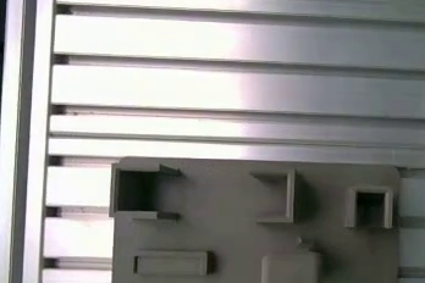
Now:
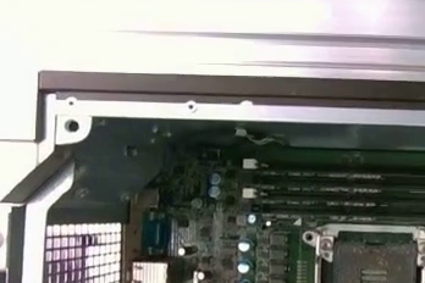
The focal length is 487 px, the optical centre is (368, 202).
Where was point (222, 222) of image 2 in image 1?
out of view
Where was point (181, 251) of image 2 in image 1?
out of view
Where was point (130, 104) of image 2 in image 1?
out of view
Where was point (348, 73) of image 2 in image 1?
out of view
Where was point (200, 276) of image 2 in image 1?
out of view
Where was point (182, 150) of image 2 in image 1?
out of view
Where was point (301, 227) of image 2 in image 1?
out of view
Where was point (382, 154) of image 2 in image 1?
out of view
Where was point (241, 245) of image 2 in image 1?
out of view
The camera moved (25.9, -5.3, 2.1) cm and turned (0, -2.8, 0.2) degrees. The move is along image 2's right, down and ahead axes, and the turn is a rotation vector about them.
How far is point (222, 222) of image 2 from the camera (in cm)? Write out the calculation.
Same point in image 1: out of view, so can't triangulate
Depth ≈ 34.6 cm
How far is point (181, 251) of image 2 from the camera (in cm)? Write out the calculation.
Same point in image 1: out of view, so can't triangulate
Depth ≈ 33.7 cm
